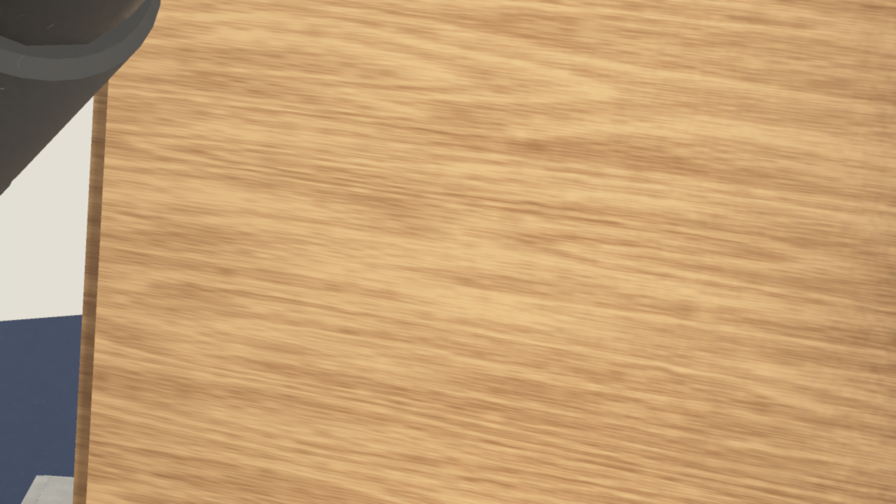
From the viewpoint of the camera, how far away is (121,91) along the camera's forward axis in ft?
2.086

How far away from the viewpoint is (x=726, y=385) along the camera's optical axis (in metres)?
0.576

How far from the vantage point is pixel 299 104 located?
614 millimetres

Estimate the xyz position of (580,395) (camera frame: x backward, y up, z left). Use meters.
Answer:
(-0.593, -0.038, -0.035)

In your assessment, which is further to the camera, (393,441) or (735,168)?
(393,441)

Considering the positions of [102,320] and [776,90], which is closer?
[776,90]

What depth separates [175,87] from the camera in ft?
2.062

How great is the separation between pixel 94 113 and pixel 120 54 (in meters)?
0.210

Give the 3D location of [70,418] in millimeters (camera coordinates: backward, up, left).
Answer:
(-4709, -351, 797)

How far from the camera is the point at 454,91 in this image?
1.953 feet

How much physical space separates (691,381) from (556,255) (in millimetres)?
49

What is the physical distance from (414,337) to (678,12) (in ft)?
0.381

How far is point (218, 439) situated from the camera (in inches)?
25.14

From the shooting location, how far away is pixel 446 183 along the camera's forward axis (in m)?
0.600

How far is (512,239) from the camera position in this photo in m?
0.594

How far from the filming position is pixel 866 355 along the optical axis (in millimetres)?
561

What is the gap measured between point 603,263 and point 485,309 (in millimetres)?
36

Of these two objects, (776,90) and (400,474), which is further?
(400,474)

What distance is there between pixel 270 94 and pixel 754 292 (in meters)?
0.146

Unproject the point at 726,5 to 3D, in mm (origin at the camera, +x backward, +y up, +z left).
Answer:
(-563, 62, -70)

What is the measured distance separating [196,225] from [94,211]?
3.6 cm
